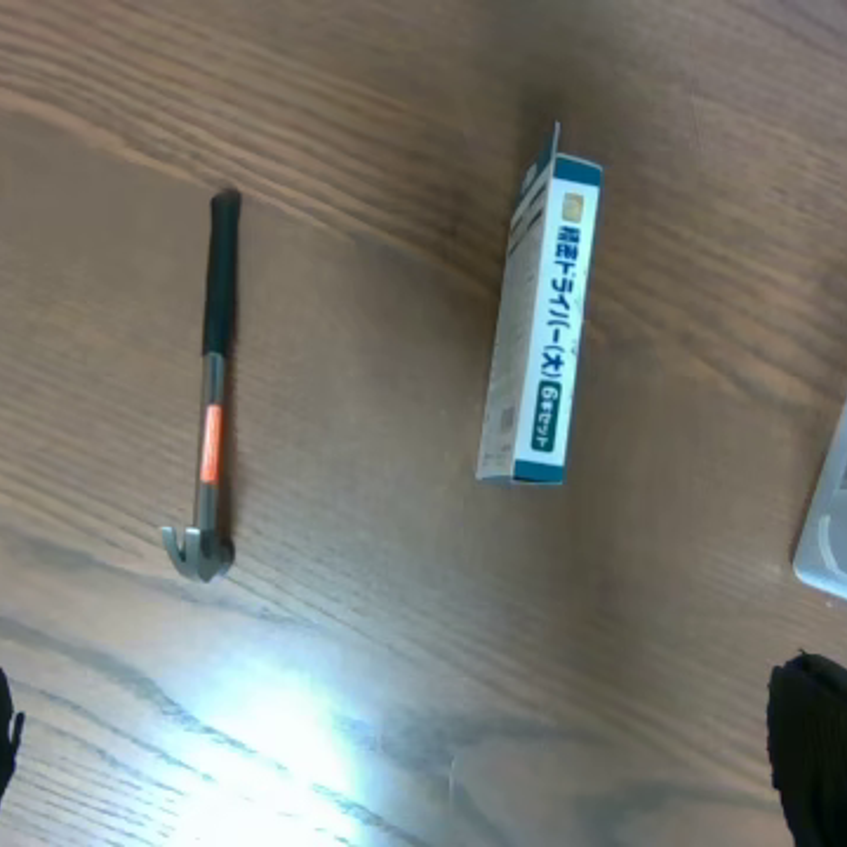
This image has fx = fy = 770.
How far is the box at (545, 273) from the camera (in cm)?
31.4
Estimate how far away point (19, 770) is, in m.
0.356
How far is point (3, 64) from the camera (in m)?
0.388
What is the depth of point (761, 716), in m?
0.370
